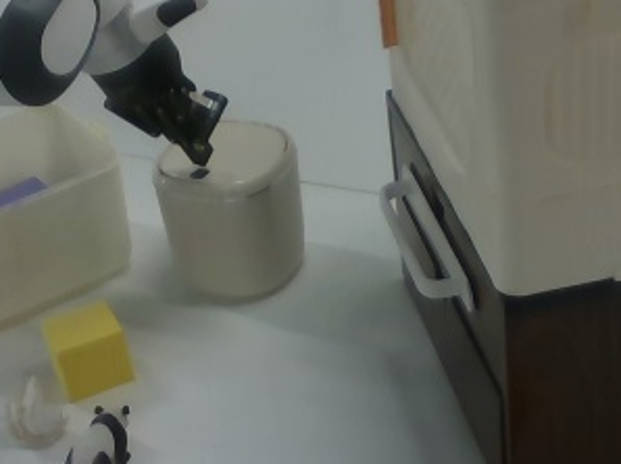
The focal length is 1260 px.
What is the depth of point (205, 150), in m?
1.172
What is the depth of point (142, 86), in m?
1.056
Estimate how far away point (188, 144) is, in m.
1.156
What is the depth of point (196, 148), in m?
1.170
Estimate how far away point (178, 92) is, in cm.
108.2
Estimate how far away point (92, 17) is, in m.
0.939
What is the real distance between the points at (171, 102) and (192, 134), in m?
0.056
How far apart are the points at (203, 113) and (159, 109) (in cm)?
3.8
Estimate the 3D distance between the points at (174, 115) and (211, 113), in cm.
4.0
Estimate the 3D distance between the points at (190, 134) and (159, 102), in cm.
5.5
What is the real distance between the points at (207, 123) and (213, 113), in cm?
1.4
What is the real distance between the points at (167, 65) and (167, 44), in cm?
1.8
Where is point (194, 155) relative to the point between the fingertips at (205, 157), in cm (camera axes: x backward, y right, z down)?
2.2, -0.8, 0.0
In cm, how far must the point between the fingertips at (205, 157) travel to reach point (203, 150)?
2.7
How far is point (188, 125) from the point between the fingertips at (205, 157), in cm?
4.9
